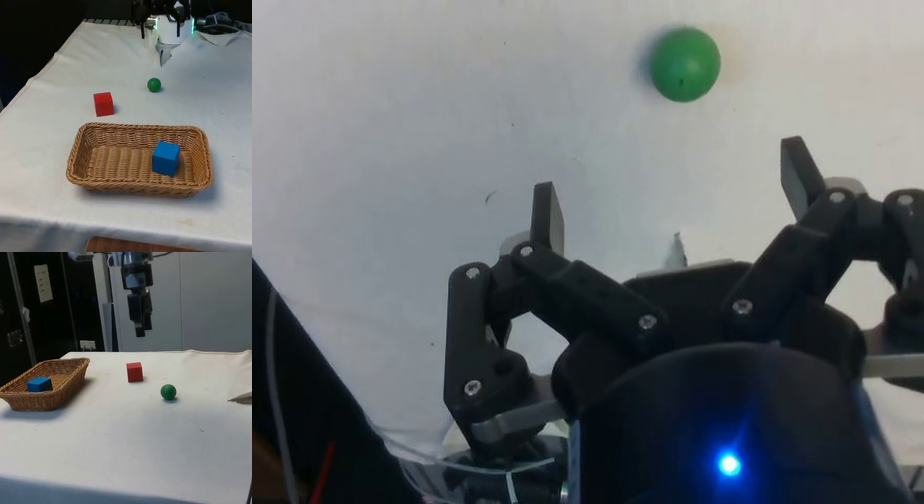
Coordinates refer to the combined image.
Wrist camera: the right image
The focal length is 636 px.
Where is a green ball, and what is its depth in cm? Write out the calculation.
Position in the image: (685, 64)
Edge pixels: (657, 89), (710, 36)
Apparent span = √((710 − 657)² + (89 − 36)²) = 75 px
Physical span ≈ 4.3 cm
Distance from the camera = focal length × physical span / apparent span = 636 × 4.3 / 75 = 36.5 cm
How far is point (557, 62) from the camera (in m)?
0.422
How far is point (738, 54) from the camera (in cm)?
41.4
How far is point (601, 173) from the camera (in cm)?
48.5
